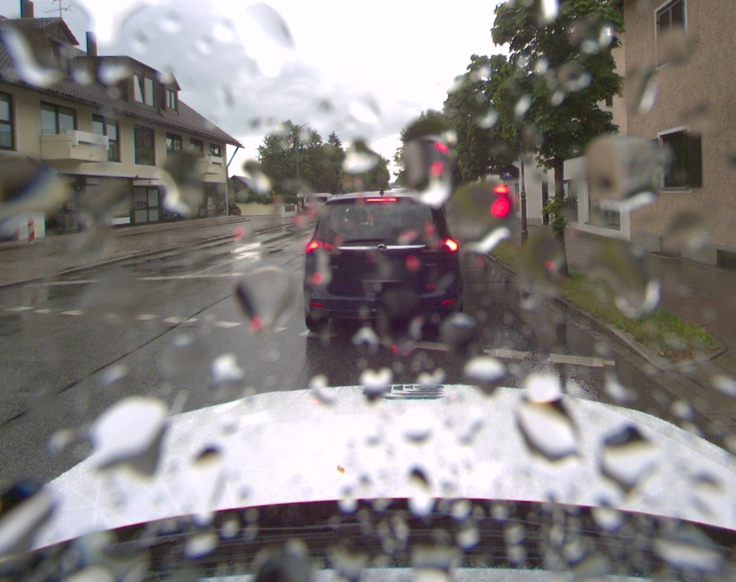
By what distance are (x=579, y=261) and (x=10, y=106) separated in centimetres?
2080

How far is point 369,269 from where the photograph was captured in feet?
16.9

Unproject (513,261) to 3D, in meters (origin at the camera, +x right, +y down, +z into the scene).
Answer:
(3.18, -0.64, 10.61)

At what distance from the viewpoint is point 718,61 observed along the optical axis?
27.4ft

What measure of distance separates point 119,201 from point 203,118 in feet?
54.5

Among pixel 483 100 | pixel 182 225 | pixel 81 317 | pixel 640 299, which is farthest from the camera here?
pixel 182 225

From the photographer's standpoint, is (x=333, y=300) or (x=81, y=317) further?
(x=81, y=317)

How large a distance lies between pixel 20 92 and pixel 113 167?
6.39 meters

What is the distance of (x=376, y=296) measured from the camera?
5.16 meters

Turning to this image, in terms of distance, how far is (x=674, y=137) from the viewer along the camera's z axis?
10.4m

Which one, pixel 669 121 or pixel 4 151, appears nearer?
pixel 669 121

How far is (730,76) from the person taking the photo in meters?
8.08

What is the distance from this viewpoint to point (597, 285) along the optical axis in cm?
756

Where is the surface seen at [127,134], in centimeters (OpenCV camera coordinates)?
(-1274, -821, 2602)

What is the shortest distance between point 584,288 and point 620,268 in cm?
311

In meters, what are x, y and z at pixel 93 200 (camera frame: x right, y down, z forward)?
(-13.15, -4.39, 24.22)

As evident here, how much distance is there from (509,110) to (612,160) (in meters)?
6.82

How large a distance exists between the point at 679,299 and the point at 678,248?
4975mm

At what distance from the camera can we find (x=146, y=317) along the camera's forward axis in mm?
7203

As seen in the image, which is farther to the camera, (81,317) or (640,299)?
(81,317)

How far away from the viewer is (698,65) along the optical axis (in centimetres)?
903

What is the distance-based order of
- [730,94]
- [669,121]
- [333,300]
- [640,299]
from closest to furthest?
1. [333,300]
2. [640,299]
3. [730,94]
4. [669,121]

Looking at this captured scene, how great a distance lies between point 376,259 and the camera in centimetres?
516
